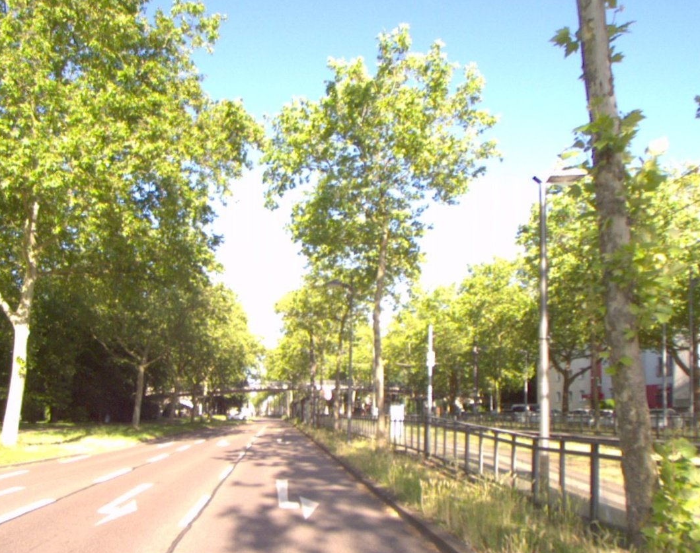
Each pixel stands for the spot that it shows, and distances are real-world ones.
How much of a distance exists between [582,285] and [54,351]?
35404 millimetres

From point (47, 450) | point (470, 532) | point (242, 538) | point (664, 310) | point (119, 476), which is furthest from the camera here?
point (47, 450)

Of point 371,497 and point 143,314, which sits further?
point 143,314

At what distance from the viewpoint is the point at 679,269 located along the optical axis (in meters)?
4.72

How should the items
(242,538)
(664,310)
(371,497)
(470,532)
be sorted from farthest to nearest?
(371,497) → (242,538) → (470,532) → (664,310)

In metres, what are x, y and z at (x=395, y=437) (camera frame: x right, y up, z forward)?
(1.15, -4.53, 16.89)

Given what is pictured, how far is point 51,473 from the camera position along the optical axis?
15.6 m

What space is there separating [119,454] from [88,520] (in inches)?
605

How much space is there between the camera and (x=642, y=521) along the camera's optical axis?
13.7 ft

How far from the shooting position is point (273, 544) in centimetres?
698

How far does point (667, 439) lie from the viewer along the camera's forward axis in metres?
22.9

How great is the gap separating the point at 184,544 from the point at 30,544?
2.18 meters

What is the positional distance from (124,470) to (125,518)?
8485 millimetres

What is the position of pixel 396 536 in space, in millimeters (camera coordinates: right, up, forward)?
(554, -3293, 7350)

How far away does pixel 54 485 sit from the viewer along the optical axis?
42.5 ft

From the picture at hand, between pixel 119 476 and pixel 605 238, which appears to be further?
pixel 119 476

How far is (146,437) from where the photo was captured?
31.8 m

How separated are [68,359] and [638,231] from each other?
148ft

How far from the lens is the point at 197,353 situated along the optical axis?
50833 mm

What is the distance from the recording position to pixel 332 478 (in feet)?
45.4

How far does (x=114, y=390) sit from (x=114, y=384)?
0.64 m

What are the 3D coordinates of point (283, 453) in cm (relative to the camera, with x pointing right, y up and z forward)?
(-265, -664, 2200)

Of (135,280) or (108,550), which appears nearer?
(108,550)
